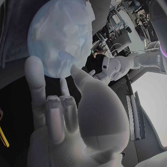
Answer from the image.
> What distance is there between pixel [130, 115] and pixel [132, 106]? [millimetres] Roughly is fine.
79 mm
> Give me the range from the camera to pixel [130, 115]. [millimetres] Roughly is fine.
Pixel [130, 115] sits about 432 mm away.
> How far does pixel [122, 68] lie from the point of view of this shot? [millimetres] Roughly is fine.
That's 359 mm.
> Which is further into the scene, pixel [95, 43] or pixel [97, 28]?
Looks like pixel [95, 43].
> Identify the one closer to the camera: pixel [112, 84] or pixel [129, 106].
Closer: pixel [129, 106]
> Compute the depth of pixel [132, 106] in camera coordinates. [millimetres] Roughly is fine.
That's 462 mm.
